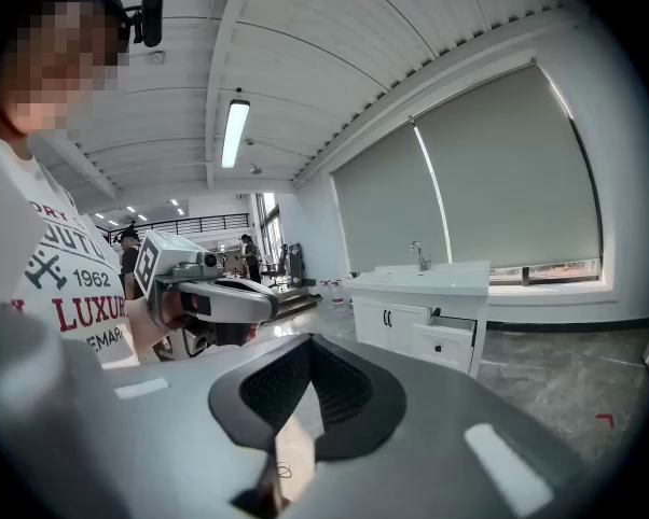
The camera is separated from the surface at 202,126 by 1.38 m.
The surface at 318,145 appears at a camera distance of 2.59 m.
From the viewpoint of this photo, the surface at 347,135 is 2.20 m away.
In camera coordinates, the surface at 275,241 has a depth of 4.60 m.
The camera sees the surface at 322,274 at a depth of 3.61 m.
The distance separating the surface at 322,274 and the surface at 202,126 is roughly 3.35 m.
